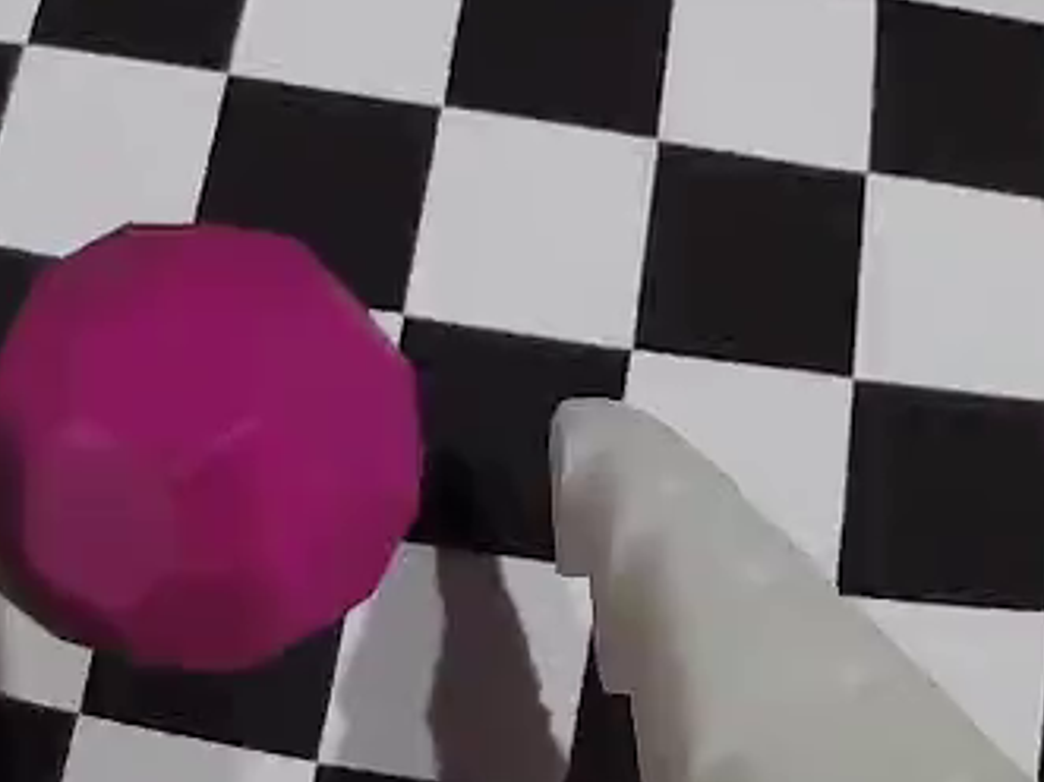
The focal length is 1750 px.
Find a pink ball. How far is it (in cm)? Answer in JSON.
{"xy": [197, 455], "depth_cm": 11.3}
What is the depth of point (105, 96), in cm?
16.0
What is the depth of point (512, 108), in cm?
15.9
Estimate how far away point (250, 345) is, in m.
0.117
